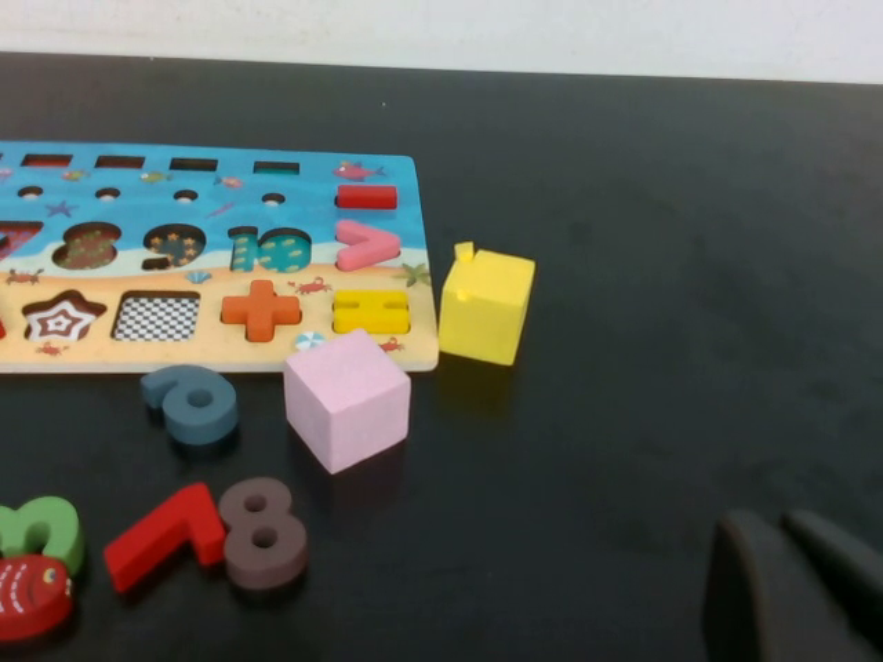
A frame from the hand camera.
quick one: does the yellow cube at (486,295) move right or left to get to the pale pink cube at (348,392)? left
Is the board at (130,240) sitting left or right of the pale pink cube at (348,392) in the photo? left
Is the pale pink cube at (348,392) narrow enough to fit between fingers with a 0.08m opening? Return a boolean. True
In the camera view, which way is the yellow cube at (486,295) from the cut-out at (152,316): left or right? right
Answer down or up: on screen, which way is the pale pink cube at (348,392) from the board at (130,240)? down
